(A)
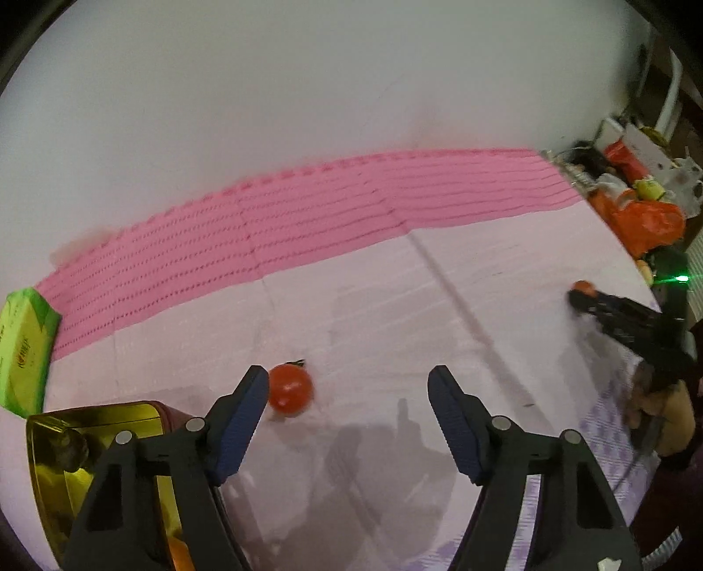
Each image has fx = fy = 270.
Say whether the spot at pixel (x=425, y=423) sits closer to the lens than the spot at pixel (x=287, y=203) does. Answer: yes
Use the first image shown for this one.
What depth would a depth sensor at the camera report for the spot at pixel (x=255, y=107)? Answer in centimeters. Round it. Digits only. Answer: 22
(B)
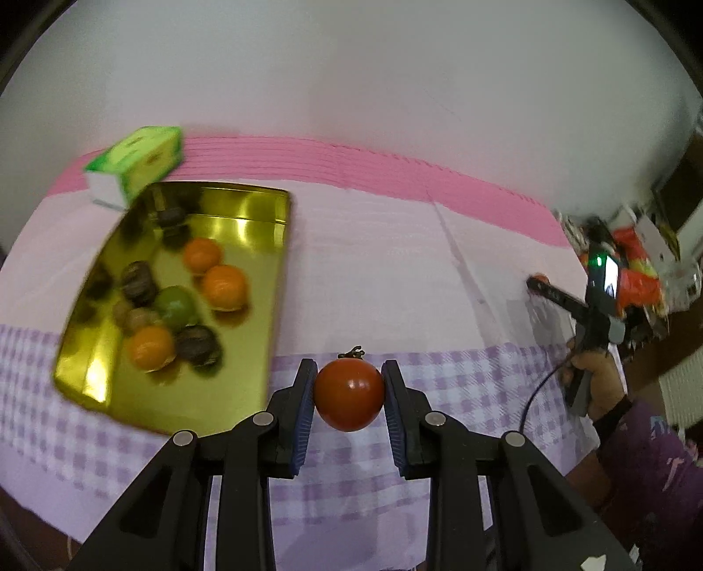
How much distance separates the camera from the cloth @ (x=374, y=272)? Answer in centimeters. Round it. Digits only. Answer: 29
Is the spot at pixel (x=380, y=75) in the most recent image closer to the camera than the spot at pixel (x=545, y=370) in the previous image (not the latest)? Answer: no
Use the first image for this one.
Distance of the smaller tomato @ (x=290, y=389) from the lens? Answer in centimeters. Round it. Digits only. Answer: 15
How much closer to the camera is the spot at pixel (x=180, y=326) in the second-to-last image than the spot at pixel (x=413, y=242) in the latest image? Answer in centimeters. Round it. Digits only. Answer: 15
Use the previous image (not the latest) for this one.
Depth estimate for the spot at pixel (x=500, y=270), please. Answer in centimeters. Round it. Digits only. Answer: 24
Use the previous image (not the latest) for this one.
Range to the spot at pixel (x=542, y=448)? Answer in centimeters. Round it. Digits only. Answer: 6
